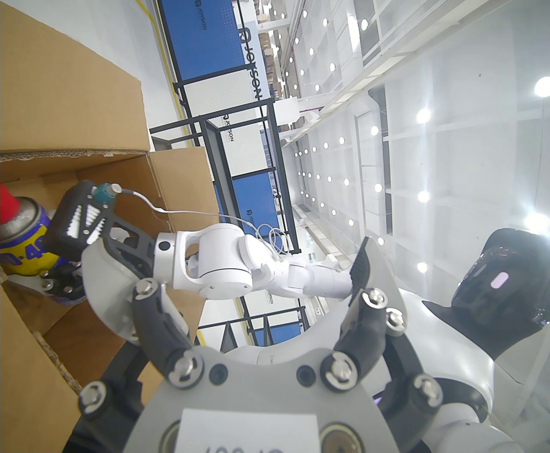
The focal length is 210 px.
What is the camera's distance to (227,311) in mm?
3191

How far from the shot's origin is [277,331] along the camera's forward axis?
146.47 inches

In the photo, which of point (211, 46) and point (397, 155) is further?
point (397, 155)

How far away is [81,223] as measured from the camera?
0.161 m

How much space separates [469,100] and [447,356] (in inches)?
212.14

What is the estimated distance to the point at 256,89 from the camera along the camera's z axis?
277.7 centimetres

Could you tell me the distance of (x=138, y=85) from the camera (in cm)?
33.2

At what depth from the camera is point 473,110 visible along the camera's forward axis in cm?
344.0

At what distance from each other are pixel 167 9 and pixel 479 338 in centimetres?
392.3

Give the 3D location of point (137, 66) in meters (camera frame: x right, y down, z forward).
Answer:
(-1.177, -1.538, 1.819)

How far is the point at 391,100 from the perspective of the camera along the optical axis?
4876 millimetres

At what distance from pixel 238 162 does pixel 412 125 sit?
434.2 centimetres

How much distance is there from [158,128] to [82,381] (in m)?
1.081

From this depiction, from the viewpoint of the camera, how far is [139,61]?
1878mm

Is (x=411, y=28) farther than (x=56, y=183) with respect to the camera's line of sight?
Yes

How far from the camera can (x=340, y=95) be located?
5457 mm

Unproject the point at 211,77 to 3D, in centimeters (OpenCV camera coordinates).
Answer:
(-68.0, -203.5, 265.4)

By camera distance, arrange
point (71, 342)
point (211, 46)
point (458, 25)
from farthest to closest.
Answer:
point (458, 25) > point (211, 46) > point (71, 342)

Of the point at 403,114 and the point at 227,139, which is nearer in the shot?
the point at 227,139

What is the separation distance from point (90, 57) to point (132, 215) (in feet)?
0.878

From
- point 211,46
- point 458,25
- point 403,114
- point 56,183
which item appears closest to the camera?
point 56,183

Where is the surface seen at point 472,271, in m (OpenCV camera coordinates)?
(0.461, 0.091, 0.423)

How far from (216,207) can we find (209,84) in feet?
9.745
